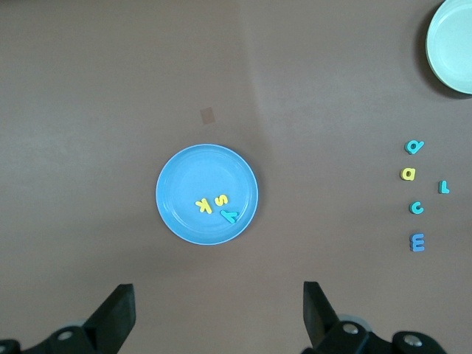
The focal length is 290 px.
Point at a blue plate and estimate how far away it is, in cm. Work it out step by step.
Pixel: (209, 171)
Endpoints: (155, 194), (257, 194)
Size in the image = 257 - 155 = 102 px
Real size ≈ 19.7 cm
Depth = focal length · real size / size in the image = 290 · 19.7 / 102 = 56.0 cm
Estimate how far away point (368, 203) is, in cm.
57.9
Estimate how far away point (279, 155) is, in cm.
56.9
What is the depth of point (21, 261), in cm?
58.6
